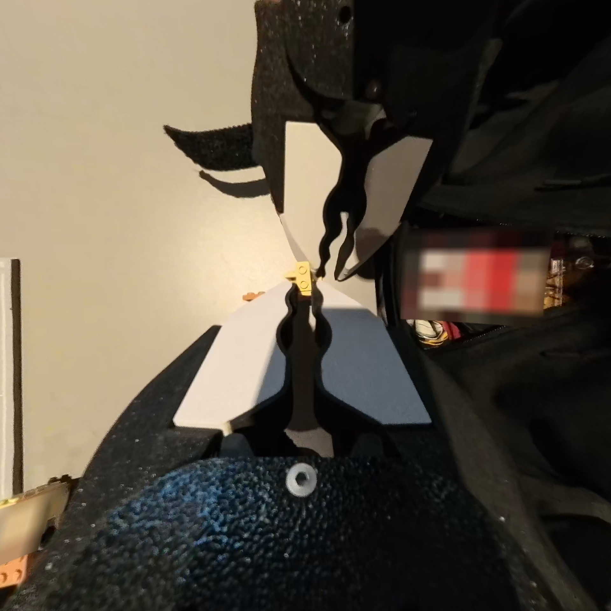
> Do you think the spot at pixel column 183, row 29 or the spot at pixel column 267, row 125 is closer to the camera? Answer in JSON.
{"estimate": "spot at pixel column 267, row 125"}
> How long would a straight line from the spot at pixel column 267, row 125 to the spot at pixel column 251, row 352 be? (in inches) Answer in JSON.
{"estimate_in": 3.7}
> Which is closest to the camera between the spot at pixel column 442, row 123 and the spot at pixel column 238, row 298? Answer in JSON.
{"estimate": "spot at pixel column 442, row 123"}
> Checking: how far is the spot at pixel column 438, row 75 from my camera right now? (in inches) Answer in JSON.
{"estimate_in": 3.8}
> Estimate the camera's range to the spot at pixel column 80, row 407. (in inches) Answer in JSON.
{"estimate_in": 7.0}
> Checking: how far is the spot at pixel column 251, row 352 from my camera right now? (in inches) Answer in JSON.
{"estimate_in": 3.3}
